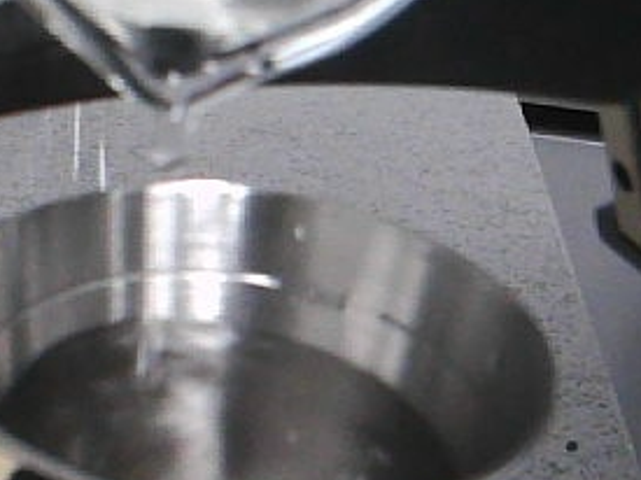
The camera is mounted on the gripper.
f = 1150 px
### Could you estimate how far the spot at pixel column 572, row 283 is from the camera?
roughly 0.494 meters

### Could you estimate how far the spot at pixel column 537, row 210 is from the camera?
roughly 0.553 meters

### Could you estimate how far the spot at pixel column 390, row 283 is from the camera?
roughly 0.103 meters

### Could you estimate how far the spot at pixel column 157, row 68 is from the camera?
roughly 0.083 meters

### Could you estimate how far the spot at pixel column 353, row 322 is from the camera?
roughly 0.104 meters

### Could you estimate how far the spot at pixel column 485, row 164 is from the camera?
roughly 0.589 meters

